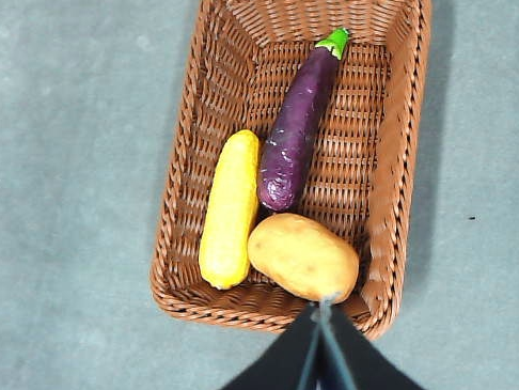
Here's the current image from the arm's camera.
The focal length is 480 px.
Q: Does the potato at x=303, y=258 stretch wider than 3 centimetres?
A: yep
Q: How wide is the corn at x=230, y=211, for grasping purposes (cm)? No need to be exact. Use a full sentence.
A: The true width of the corn at x=230, y=211 is 4 centimetres.
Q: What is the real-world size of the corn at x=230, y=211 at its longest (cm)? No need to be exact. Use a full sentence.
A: Tip to tip, the corn at x=230, y=211 measures about 13 centimetres.
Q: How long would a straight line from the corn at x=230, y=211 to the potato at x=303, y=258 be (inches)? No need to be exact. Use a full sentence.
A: distance from the corn at x=230, y=211 to the potato at x=303, y=258 is roughly 3 inches
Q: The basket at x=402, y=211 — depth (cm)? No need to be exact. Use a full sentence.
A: The estimated depth of the basket at x=402, y=211 from the camera is 35 centimetres.
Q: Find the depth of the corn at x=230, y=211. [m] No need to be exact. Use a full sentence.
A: The z-distance from the camera to the corn at x=230, y=211 is 0.38 metres.
